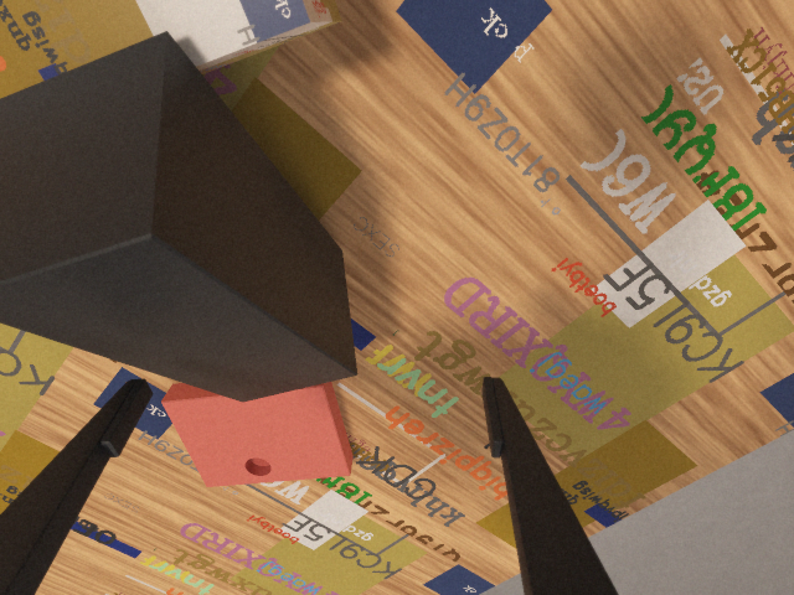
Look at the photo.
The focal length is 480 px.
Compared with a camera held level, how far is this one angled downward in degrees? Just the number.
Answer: 60
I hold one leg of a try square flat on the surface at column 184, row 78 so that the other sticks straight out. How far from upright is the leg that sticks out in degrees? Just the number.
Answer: 90
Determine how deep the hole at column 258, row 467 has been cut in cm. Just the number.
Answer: 0.6
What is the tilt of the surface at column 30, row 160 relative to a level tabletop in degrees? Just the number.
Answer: 54
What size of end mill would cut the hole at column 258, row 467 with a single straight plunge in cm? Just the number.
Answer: 1.2
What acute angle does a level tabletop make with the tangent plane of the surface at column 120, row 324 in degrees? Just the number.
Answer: 36
